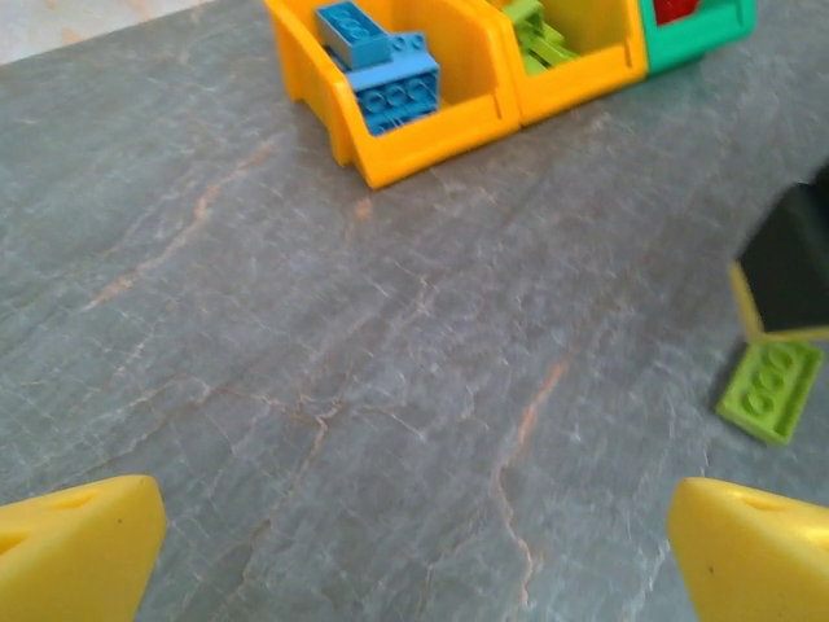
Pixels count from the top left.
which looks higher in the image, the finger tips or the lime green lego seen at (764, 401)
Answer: the lime green lego seen at (764, 401)
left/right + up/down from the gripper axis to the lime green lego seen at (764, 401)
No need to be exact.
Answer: 18 cm to the right, 8 cm down
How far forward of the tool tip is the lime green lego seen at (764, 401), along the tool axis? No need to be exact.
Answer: 15 cm
